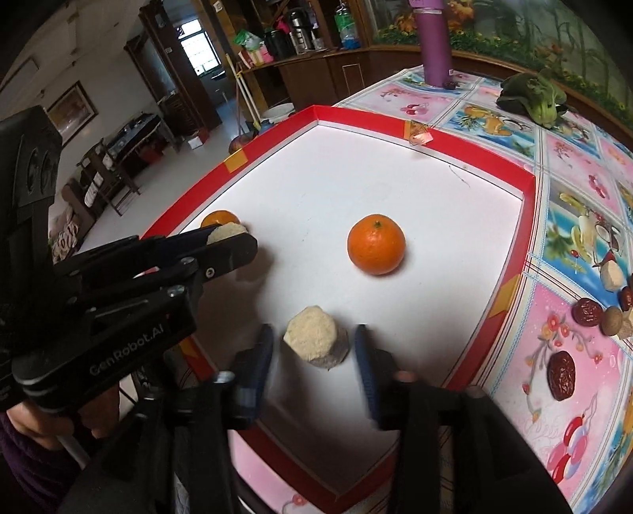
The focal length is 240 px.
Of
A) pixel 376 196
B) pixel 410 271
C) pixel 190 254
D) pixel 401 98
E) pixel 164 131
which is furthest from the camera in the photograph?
pixel 164 131

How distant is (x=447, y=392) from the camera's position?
68 mm

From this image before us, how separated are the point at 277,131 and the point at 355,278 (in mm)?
194

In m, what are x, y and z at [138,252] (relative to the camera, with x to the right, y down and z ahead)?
(-0.107, -0.009, 0.121)

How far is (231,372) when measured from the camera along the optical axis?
0.080m

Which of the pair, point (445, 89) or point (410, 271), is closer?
point (410, 271)

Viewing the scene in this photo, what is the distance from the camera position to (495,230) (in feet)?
0.447

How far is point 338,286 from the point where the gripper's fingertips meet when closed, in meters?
0.032

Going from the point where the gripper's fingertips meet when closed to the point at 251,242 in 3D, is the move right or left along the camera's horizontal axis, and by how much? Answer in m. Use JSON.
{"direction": "left", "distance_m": 0.037}

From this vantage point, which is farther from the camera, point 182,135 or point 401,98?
point 182,135

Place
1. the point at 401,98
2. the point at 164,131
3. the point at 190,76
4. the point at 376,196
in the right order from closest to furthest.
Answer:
1. the point at 376,196
2. the point at 401,98
3. the point at 190,76
4. the point at 164,131

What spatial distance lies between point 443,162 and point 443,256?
0.107 metres

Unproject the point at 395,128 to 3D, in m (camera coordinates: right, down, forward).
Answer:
(0.080, -0.135, 0.200)

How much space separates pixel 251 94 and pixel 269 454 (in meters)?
2.145

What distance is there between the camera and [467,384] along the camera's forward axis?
7.8 cm

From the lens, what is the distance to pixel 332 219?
0.564 ft

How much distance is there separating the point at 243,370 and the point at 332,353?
0.041m

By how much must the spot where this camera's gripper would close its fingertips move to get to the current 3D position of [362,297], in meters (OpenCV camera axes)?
(0.026, -0.019, 0.006)

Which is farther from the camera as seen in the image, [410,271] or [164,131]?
[164,131]

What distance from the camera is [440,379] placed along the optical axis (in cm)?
10.1

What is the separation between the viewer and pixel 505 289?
0.100 m

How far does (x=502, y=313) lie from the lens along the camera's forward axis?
3.47 inches

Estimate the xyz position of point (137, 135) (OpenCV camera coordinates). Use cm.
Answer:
(-231.8, -174.5, 222.8)

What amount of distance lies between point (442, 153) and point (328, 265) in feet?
0.499

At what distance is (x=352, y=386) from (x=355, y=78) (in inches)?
58.20

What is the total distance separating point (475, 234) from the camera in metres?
0.139

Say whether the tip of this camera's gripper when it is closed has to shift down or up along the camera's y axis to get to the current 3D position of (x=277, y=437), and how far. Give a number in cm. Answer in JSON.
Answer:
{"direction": "down", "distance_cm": 5.3}
